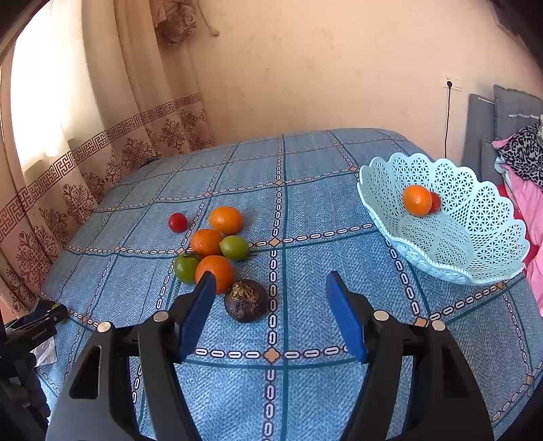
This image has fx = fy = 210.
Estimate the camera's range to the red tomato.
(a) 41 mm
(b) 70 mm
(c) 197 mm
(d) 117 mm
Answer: c
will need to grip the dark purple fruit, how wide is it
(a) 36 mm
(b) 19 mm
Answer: a
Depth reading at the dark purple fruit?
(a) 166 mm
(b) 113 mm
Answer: a
